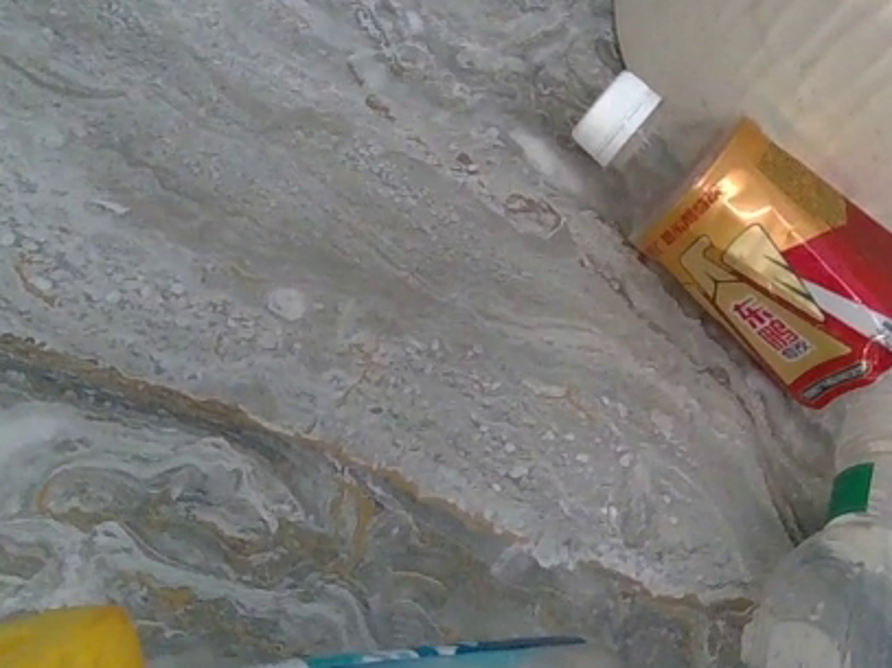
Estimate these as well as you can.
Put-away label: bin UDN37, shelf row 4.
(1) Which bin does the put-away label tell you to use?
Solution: The label says to use bin UDN37.
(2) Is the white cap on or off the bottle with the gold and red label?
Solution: The white cap is on the bottle.
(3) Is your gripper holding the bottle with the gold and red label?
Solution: No, nothing is gripping that bottle.
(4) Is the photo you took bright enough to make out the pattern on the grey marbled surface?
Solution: Yes, there is enough light to see the swirling pattern clearly.
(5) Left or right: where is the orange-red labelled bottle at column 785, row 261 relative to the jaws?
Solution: right
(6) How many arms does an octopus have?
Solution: Eight arms
